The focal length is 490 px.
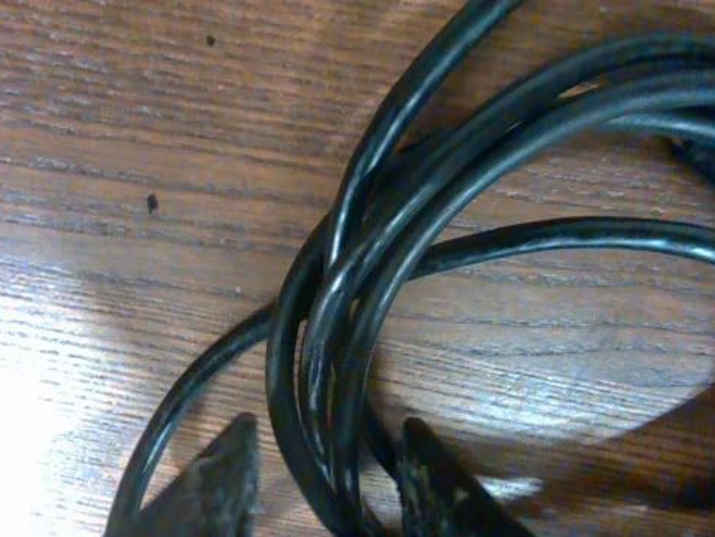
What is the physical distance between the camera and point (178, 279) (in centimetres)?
10.2

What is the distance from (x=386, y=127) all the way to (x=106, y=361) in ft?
0.26

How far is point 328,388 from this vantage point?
0.09m

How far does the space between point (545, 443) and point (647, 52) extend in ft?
0.27

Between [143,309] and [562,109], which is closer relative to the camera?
[562,109]

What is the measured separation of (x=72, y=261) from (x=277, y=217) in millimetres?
46

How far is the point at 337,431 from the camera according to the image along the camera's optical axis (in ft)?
0.30

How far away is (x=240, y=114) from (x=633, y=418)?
0.11m

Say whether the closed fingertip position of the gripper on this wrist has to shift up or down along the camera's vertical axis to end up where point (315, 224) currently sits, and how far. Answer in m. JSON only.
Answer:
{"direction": "up", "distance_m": 0.043}

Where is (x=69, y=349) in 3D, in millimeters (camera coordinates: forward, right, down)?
(105, -64, 18)

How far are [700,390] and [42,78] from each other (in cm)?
15.4

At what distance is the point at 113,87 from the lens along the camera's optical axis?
0.308 feet

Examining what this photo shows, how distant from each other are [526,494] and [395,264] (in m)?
0.07

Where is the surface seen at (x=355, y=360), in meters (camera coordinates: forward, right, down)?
(0.087, 0.000, 0.016)

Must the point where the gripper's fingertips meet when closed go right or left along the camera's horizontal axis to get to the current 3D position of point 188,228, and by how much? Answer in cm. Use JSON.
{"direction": "left", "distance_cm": 3.1}

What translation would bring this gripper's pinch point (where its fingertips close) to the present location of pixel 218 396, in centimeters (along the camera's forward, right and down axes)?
(1.3, -2.7, -0.5)

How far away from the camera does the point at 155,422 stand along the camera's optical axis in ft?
0.35

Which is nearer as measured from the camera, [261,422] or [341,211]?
[341,211]

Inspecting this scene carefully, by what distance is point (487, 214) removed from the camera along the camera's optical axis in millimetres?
101

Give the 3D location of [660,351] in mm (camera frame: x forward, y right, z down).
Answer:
(108, 66, 18)

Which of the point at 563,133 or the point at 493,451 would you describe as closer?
the point at 563,133

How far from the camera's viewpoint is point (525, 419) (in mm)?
110

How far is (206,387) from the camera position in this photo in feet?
0.35

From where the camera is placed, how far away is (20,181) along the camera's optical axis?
0.10 metres

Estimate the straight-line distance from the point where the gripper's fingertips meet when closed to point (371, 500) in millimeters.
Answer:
29
